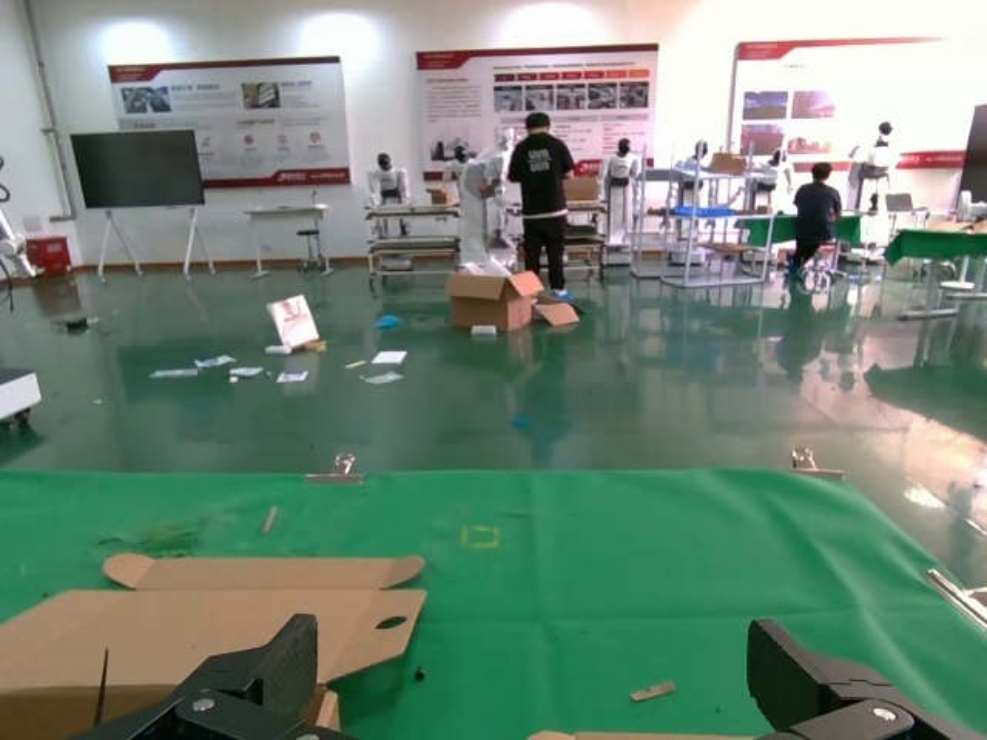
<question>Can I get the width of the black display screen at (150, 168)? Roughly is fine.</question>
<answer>About 0.78 m.</answer>
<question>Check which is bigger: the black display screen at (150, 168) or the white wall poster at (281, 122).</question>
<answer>The white wall poster.</answer>
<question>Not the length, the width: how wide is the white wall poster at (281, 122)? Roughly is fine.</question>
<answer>About 1.34 m.</answer>
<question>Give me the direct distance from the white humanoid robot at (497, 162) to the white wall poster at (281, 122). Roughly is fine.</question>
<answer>About 2.90 m.</answer>
